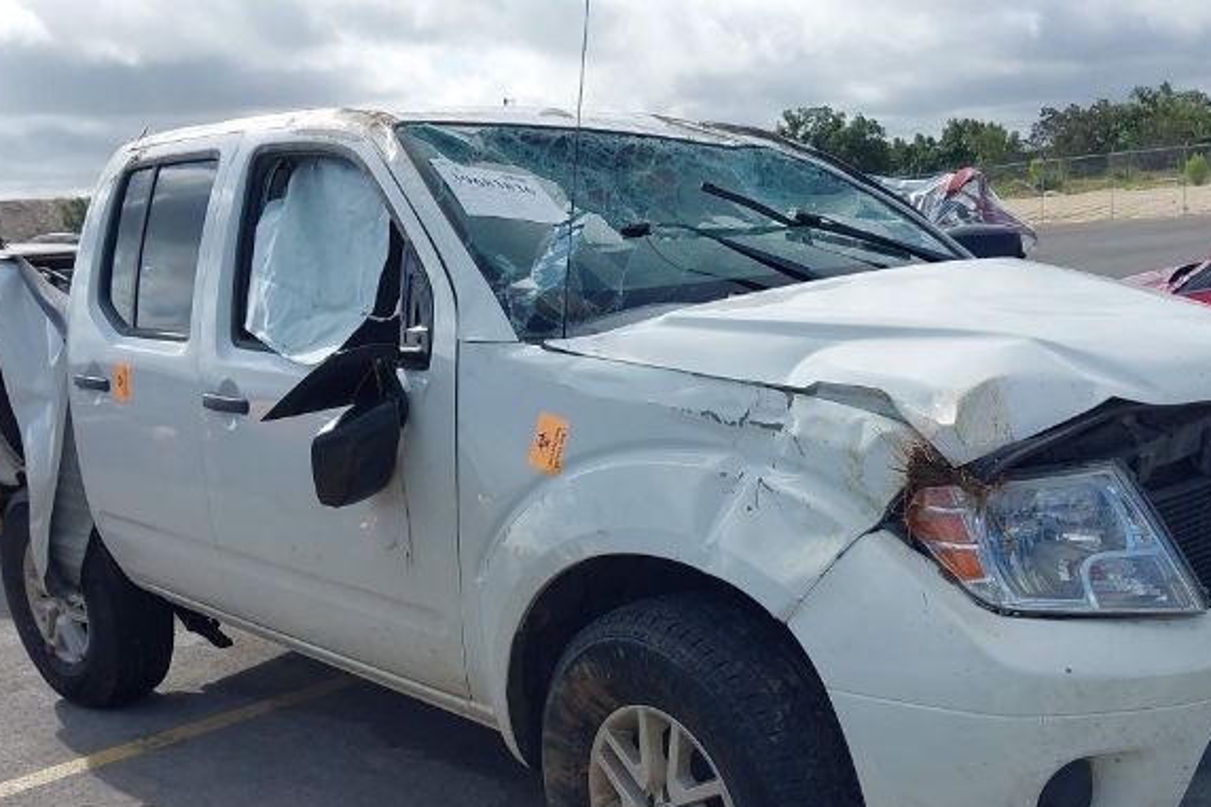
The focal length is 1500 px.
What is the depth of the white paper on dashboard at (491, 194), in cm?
372.9
